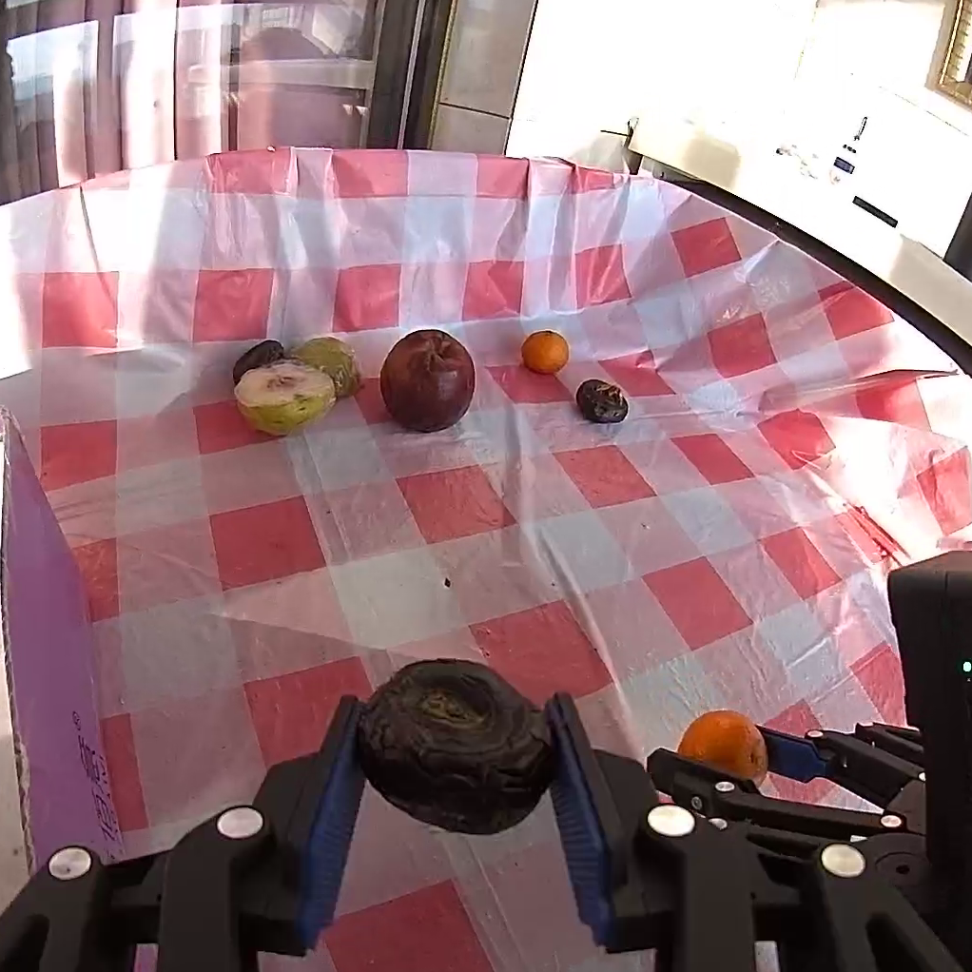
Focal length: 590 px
In camera coordinates, the small dark fruit @ (268, 353) has a depth of 37.3 centimeters.
Looking at the dark red apple @ (426, 370) and the round orange citrus fruit @ (723, 739), the one further back is the dark red apple.
The real width of the dark wrinkled fruit @ (453, 743) is roughly 3.6 centimeters.
